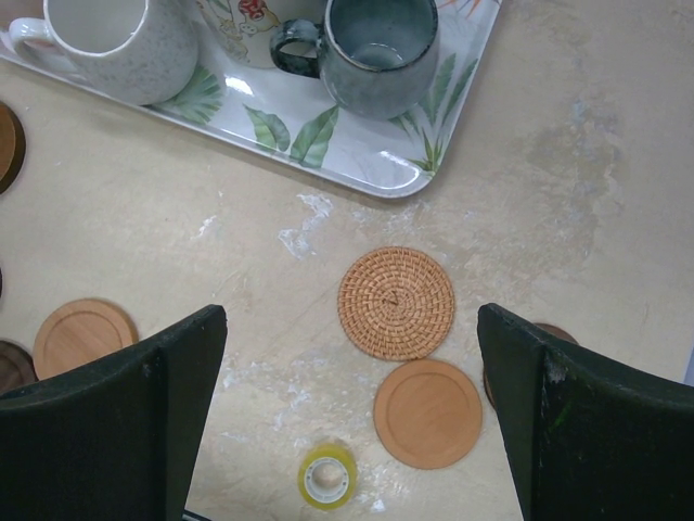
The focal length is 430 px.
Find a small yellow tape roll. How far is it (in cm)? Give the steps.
Pixel: (326, 496)
Edge pixels: (298, 477), (356, 477)
Size in pixels = 356 - 298 = 58 px
Physical size ~ 4.7 cm
Depth = focal length * physical size / size in pixels = 430 * 4.7 / 58 = 34.8 cm
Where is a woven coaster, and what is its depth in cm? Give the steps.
Pixel: (396, 303)
Edge pixels: (338, 303), (453, 303)
Size in pixels = 453 - 338 = 115 px
Physical size ~ 9.9 cm
Depth = focal length * physical size / size in pixels = 430 * 9.9 / 115 = 37.0 cm
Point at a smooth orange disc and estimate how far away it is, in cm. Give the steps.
Pixel: (427, 409)
Edge pixels: (428, 359), (428, 468)
Size in pixels = 468 - 359 = 109 px
Physical size ~ 9.0 cm
Depth = focal length * physical size / size in pixels = 430 * 9.0 / 109 = 35.5 cm
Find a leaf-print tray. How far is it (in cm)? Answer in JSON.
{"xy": [278, 114], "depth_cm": 38.1}
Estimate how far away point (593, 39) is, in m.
0.389
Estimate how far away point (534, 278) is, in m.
0.370
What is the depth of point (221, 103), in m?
0.383
